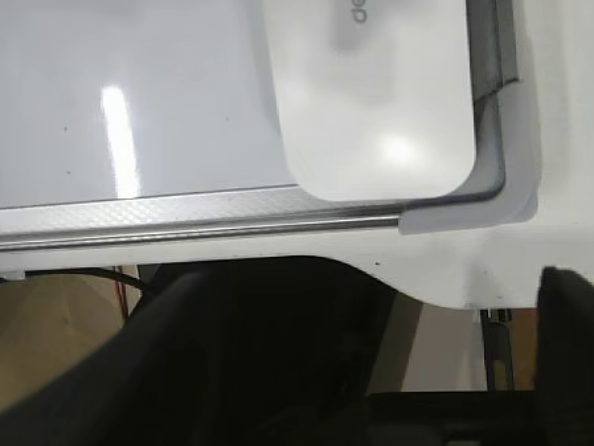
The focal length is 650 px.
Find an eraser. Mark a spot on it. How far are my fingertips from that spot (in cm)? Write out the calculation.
Where the fingertips would meet: at (373, 313), depth: about 12.1 cm
Eraser: at (371, 31), depth: about 18.9 cm
Forward = object depth - fingertip depth = 18.9 - 12.1 = 6.8 cm
Right of the fingertips: about -0.1 cm
Down from the fingertips: about -6.8 cm
Distance = sqrt(forward^2 + right^2 + down^2) = sqrt(6.8^2 + (-0.1)^2 + (-6.8)^2) = 9.6 cm
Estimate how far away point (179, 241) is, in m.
0.248
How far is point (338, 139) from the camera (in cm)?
20.0
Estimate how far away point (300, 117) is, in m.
0.200
